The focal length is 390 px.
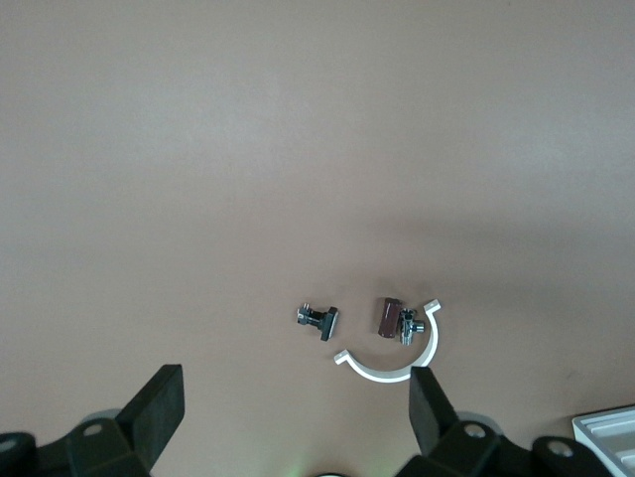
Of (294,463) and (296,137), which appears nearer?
(296,137)

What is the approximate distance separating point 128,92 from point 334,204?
1.217ft

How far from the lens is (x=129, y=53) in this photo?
59.2cm

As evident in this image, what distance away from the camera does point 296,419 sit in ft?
2.287

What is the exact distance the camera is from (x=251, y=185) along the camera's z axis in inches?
24.49

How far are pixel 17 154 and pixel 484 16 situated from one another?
2.518 feet

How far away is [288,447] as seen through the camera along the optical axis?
2.326 feet

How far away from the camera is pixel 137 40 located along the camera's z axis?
587mm

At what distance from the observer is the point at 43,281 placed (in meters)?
0.671

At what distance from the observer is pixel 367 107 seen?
0.590m

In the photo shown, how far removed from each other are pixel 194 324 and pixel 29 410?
37.5cm

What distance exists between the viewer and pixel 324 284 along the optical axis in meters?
0.647

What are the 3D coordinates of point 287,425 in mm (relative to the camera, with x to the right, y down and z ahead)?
(-61, 335, 701)

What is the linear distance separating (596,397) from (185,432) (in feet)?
2.425

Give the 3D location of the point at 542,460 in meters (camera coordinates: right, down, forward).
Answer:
(0.054, 0.053, 0.093)

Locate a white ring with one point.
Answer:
(386, 376)

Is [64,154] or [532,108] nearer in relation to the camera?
[532,108]

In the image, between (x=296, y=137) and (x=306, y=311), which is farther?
(x=306, y=311)
